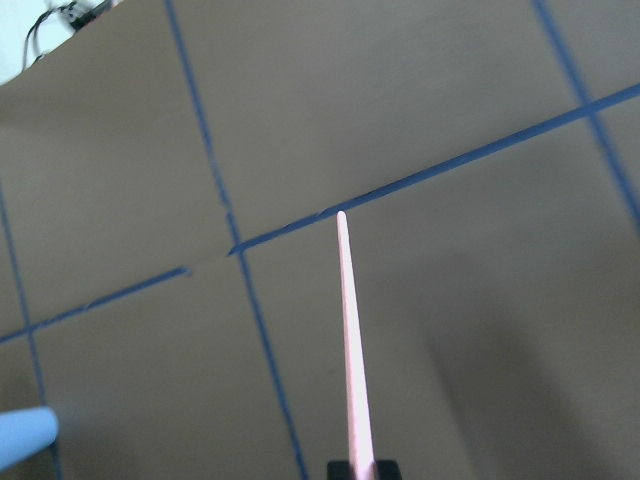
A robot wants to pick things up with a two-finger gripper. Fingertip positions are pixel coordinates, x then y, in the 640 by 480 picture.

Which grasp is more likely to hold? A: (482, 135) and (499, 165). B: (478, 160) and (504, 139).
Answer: A

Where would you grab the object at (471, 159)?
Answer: [[491, 133], [503, 162]]

